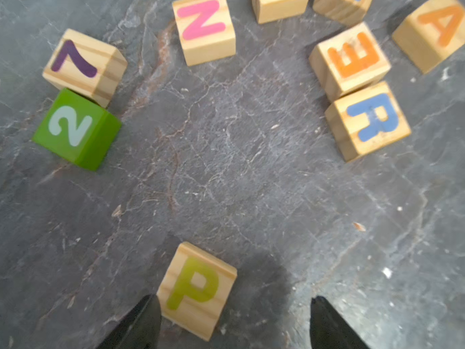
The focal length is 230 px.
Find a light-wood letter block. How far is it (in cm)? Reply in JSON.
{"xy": [203, 20], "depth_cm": 12.3}
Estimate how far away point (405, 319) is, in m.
0.114
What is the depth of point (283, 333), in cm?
11.3
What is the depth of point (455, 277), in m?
0.117
